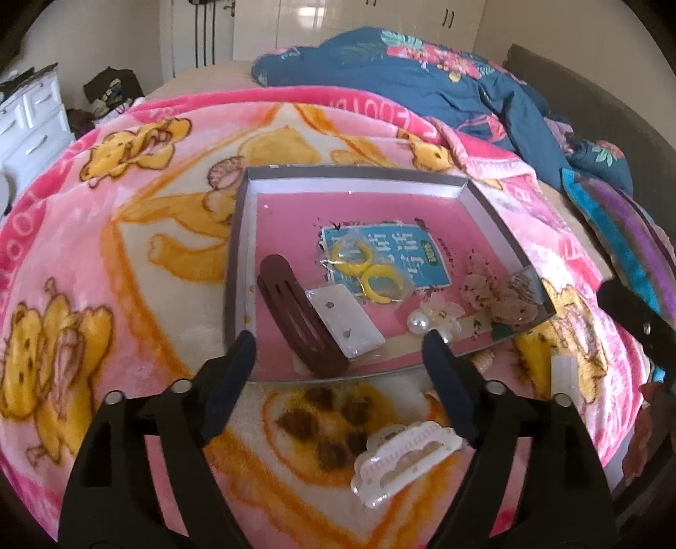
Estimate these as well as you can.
> Tell me the depth offset from the flat white rectangular clip @ (346, 323) to the teal label @ (380, 253).
The teal label @ (380, 253) is 2.4 inches farther back.
> please estimate depth for the pearl flower clip @ (437, 318)
The depth is 7.5 inches.
> The tray @ (238, 253) — depth?
8.2 inches, roughly.
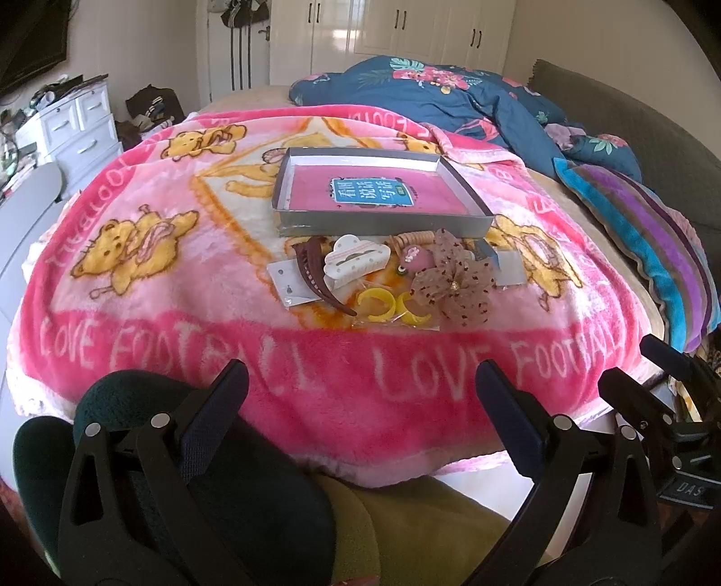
> Tell me the depth offset from the small card @ (289, 284) to the rumpled blue floral quilt @ (451, 95).
The rumpled blue floral quilt @ (451, 95) is 13.4 inches farther back.
> please estimate depth for the spotted gauze bow @ (451, 284)
The depth is 10.5 inches.
> The shallow grey tray @ (383, 226) — depth?
13.6 inches, roughly.
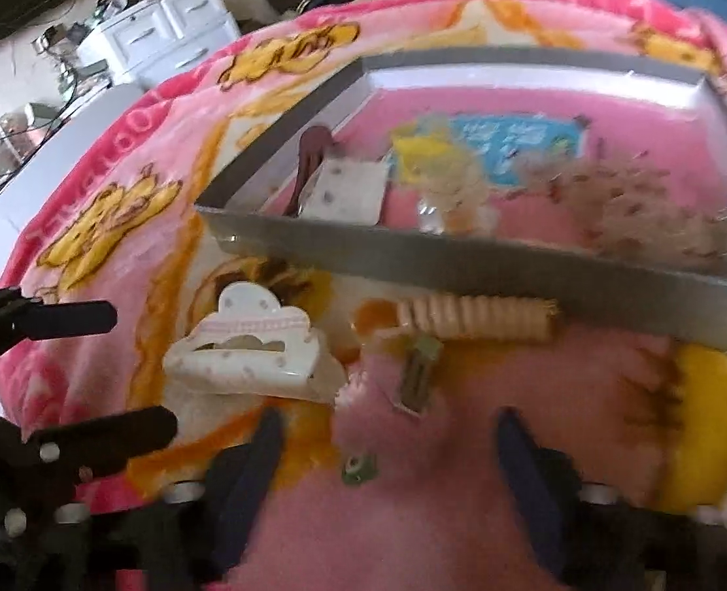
> please estimate depth for the white dresser @ (165, 28)
The depth is 43.5 inches.
> The small flat hair clip @ (420, 376) — depth?
5.0 inches, roughly.
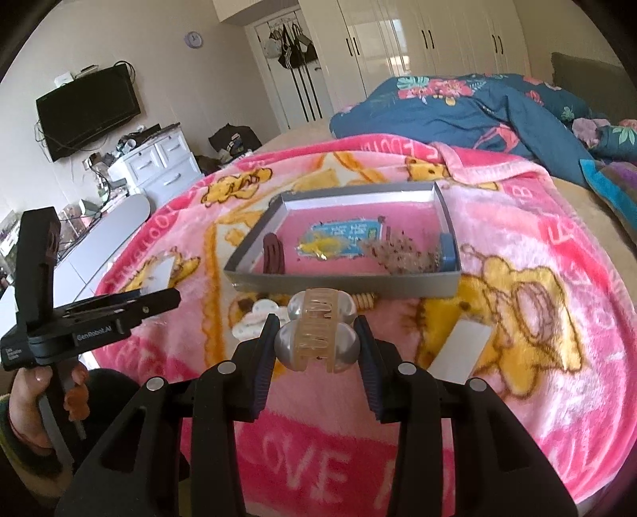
> please estimate depth for the blue floral duvet @ (478, 107)
The depth is 16.9 inches.
> The point at (288, 189) — depth?
23.0 inches, roughly.
